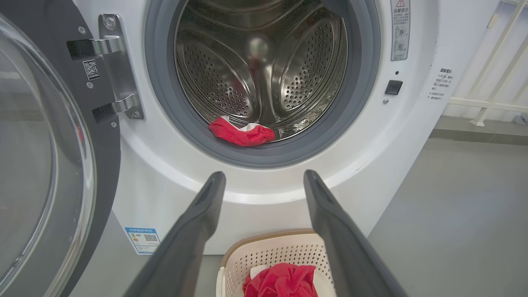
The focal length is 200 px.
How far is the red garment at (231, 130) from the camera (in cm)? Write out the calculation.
Physical size ≈ 12.8 cm
Edges: (209, 125), (271, 140)
Size in the image = √((271 − 209)² + (140 − 125)²) = 64 px
Distance from the camera = focal length × physical size / size in the image = 200 × 12.8 / 64 = 40.0 cm
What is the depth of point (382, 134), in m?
0.36
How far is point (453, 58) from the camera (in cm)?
27.7
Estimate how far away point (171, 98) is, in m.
0.31
